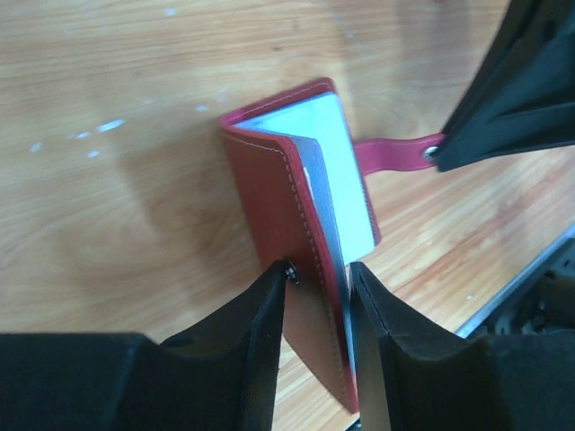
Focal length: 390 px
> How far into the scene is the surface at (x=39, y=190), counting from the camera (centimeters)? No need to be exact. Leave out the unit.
15
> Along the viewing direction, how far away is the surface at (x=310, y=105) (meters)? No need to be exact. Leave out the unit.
0.20
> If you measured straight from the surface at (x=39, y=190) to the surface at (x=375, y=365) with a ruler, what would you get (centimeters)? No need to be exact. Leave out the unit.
14
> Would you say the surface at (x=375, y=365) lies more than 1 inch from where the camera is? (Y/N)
Y
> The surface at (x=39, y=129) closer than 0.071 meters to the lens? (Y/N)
N
